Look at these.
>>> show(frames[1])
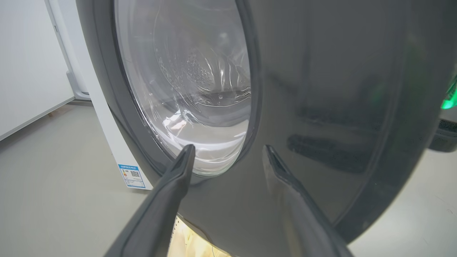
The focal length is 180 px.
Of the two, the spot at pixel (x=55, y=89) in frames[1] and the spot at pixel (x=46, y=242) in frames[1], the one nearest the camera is the spot at pixel (x=46, y=242) in frames[1].
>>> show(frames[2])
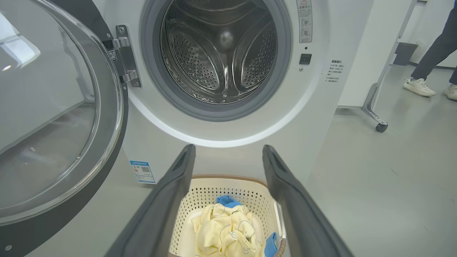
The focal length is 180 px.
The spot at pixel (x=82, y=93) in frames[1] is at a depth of 112 centimeters.
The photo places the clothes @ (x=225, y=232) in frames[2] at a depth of 43 centimeters.
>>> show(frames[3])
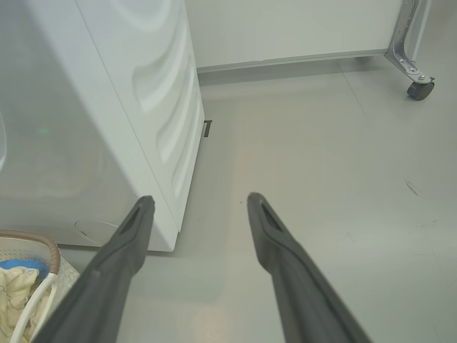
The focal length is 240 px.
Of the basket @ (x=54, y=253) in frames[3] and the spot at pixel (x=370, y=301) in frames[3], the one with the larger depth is the spot at pixel (x=370, y=301) in frames[3].
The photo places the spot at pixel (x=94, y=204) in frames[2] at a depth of 59 centimeters.
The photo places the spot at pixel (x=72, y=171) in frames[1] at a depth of 69 centimeters.
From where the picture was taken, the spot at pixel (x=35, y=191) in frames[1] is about 60 centimeters away.
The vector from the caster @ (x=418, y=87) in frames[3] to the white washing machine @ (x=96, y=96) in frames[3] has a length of 81 centimeters.
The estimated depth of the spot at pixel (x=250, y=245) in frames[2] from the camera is 39 centimeters.
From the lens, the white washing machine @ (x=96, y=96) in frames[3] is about 20 centimeters away.
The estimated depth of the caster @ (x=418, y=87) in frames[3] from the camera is 69 centimeters.
